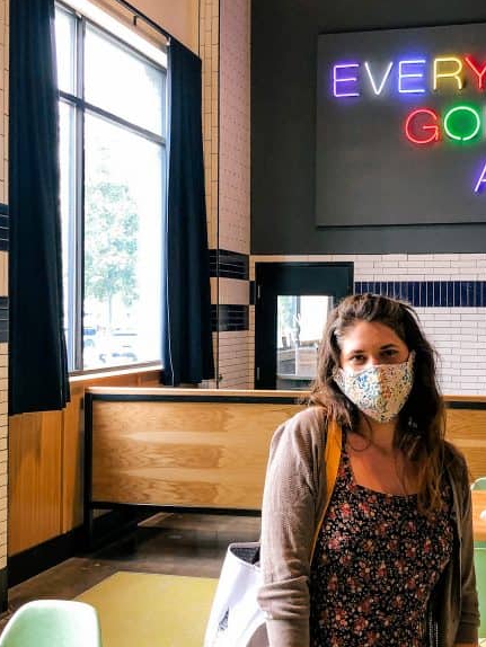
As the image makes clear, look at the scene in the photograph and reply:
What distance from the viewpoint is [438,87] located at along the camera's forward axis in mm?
7788

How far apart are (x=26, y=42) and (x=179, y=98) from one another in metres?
2.31

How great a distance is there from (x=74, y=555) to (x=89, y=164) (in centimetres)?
274

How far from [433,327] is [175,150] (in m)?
2.82

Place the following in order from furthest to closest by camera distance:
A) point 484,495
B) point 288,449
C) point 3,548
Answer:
1. point 3,548
2. point 484,495
3. point 288,449

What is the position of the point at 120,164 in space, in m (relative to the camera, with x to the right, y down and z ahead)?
(-0.95, -1.24, 6.88)

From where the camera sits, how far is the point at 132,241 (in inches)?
280

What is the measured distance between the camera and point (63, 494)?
5.85m

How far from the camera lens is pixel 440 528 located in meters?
1.61

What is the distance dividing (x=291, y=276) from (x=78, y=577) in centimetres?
384

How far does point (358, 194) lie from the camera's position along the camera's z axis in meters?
8.05

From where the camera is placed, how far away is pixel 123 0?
21.2 ft

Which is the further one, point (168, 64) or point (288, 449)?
point (168, 64)

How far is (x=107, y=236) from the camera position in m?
6.65

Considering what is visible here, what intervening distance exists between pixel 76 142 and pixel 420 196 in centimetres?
324

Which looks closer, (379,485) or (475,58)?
(379,485)

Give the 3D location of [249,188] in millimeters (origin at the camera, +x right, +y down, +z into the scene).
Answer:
(71, -1310, 8494)

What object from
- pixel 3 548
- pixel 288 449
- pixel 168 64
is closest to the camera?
pixel 288 449

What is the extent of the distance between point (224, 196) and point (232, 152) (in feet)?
1.56

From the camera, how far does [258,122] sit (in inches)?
334

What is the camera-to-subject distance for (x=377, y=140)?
798cm

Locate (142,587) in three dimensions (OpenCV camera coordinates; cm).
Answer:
(-58, 155, 517)
